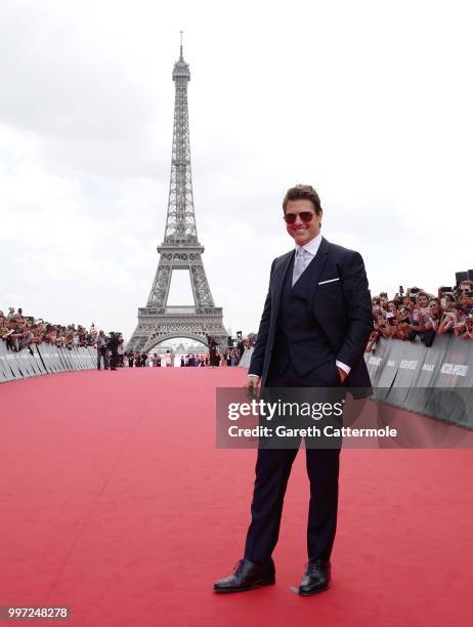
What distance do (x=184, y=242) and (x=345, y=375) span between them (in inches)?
2578

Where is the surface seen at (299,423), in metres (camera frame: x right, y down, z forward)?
(0.30, 0.52, 3.39)

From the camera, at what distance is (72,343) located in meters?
29.7

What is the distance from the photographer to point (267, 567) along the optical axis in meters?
3.31

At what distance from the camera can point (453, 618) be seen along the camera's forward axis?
113 inches

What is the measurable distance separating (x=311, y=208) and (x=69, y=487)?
3.07m

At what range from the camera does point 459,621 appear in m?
2.85

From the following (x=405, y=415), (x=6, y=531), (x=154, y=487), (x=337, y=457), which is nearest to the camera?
(x=337, y=457)

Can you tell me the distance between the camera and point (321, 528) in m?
3.36

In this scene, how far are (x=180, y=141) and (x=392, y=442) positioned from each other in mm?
65291

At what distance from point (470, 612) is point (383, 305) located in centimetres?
1075

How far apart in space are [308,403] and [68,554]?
1.48m

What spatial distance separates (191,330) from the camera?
64125mm

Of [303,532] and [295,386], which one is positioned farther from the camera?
[303,532]

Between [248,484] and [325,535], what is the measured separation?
2203 millimetres

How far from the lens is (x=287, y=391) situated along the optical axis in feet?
11.2

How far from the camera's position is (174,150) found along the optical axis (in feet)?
230

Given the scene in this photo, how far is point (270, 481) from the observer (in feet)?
11.0

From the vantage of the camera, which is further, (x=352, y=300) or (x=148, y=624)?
(x=352, y=300)

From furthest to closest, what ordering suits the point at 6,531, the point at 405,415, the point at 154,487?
the point at 405,415 > the point at 154,487 > the point at 6,531

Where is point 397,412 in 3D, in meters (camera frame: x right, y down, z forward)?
(2.33, 1.43, 10.34)

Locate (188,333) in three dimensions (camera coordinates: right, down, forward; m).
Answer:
(-4.26, 1.79, 64.12)

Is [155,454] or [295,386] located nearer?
[295,386]
